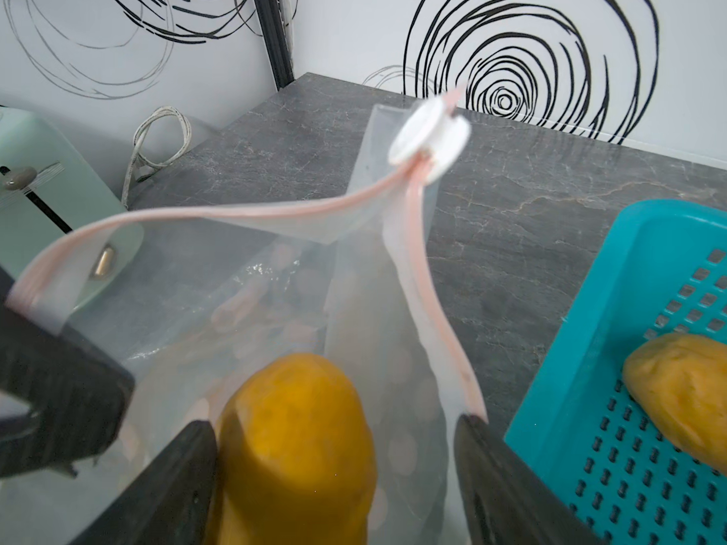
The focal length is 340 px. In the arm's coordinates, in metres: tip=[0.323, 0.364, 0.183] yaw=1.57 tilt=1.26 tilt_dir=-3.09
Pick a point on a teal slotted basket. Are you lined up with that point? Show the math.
Teal slotted basket: at (696, 270)
Spot straight below the gripper: (337, 433)
Gap right in the picture ≈ 0.214 m
Gap up in the picture ≈ 0.109 m
Picture right, in the arm's axes = (cos(yaw), sin(yaw)) = (cos(1.57), sin(1.57)) = (0.001, 1.000)
Picture up, in the arm's axes = (-sin(yaw), cos(yaw)) = (-1.000, 0.001)
Move = gap right · picture right + gap up · picture up = 0.214 · (0.001, 1.000) + 0.109 · (-1.000, 0.001) = (-0.109, 0.214) m
New position = tip + move = (0.323, 0.364) + (-0.109, 0.214) = (0.214, 0.578) m
Length of the move = √((-0.109)² + 0.214²) = 0.240 m
Lined up (within 0.02 m)? 0.240 ≥ 0.02, so no
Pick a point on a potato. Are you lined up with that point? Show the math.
Potato: at (720, 404)
Spot straight below the gripper: (337, 433)
Gap right in the picture ≈ 0.191 m
Gap up in the picture ≈ 0.042 m
Picture right, in the arm's axes = (cos(yaw), sin(yaw)) = (cos(1.57), sin(1.57)) = (0.001, 1.000)
Picture up, in the arm's axes = (-sin(yaw), cos(yaw)) = (-1.000, 0.001)
Move = gap right · picture right + gap up · picture up = 0.191 · (0.001, 1.000) + 0.042 · (-1.000, 0.001) = (-0.042, 0.191) m
New position = tip + move = (0.323, 0.364) + (-0.042, 0.191) = (0.281, 0.555) m
Length of the move = √((-0.042)² + 0.191²) = 0.196 m
Lined up (within 0.02 m)? 0.196 ≥ 0.02, so no
